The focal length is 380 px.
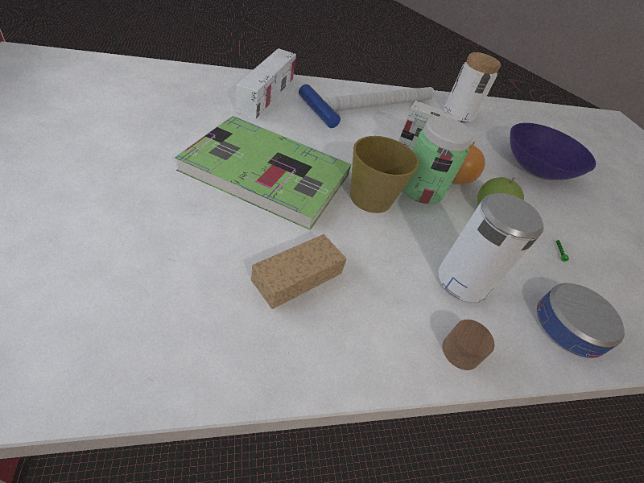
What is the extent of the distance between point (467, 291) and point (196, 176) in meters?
0.378

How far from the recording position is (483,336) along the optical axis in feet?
1.279

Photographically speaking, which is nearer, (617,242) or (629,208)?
(617,242)

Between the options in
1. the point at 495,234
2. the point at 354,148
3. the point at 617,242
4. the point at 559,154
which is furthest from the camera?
the point at 559,154

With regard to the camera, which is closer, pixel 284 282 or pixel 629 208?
pixel 284 282

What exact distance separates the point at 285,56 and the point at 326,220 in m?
0.393

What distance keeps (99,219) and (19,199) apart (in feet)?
0.312

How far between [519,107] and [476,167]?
426 mm

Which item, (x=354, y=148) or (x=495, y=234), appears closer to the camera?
(x=495, y=234)

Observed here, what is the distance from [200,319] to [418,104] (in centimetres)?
45.5

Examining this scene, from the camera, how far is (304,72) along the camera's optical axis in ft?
7.496

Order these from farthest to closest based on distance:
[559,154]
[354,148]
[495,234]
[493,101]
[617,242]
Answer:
1. [493,101]
2. [559,154]
3. [617,242]
4. [354,148]
5. [495,234]

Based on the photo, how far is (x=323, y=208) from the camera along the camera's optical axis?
52.4 cm

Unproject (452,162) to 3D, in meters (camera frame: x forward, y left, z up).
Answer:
(0.514, -0.176, 0.107)

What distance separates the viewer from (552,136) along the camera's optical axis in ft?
2.403

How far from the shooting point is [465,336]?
1.264ft

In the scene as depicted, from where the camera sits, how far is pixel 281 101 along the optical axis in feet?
2.315

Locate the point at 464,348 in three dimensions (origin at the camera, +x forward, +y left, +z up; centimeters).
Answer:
(37.6, -14.0, -10.6)

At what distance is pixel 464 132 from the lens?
0.516 m

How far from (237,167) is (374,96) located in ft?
1.168

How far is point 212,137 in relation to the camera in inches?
21.87

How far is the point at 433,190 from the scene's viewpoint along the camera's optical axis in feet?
1.800

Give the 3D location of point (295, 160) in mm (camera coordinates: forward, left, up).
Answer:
(553, 38, 117)
